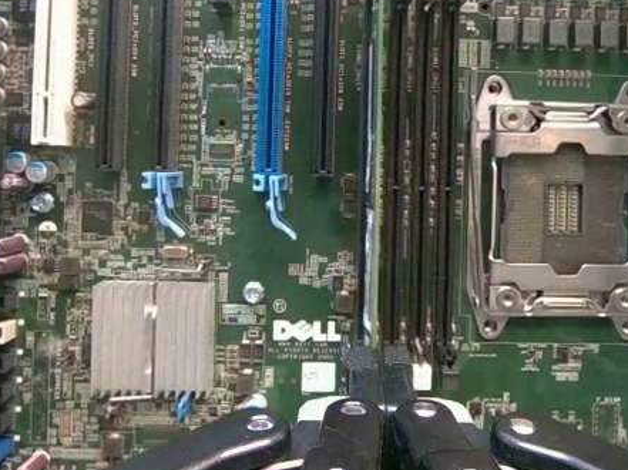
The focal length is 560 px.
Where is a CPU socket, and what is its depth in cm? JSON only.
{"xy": [564, 208], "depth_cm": 22.4}
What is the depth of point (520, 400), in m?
0.224
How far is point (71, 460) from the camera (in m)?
0.218
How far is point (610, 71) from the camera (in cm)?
22.8
